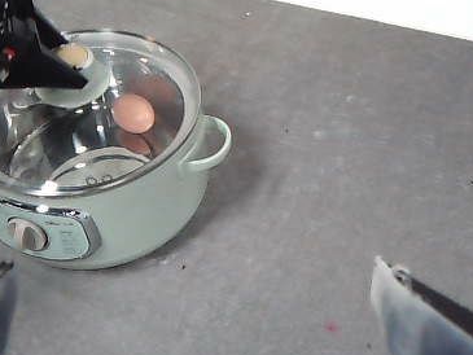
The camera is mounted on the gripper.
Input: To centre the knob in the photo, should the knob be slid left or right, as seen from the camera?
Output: right
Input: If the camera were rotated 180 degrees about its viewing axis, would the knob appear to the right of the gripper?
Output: yes
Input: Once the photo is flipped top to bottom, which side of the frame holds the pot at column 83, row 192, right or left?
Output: left
